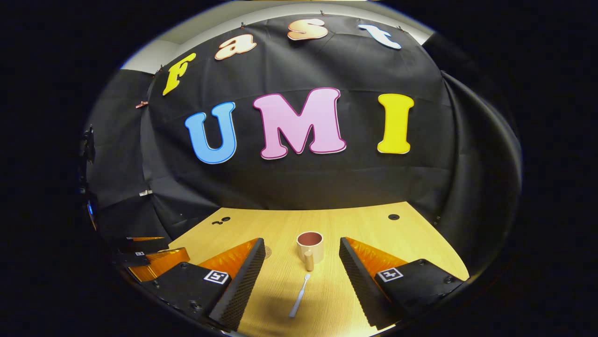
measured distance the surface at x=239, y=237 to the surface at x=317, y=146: 56.9 cm
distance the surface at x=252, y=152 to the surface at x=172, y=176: 62.8 cm
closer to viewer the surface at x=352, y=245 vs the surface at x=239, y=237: the surface at x=352, y=245
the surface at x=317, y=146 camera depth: 63.2 cm
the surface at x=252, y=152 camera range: 66.5 cm
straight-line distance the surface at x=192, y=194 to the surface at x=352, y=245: 100.0 cm
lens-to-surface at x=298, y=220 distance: 69.2 cm
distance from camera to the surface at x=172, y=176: 72.1 cm
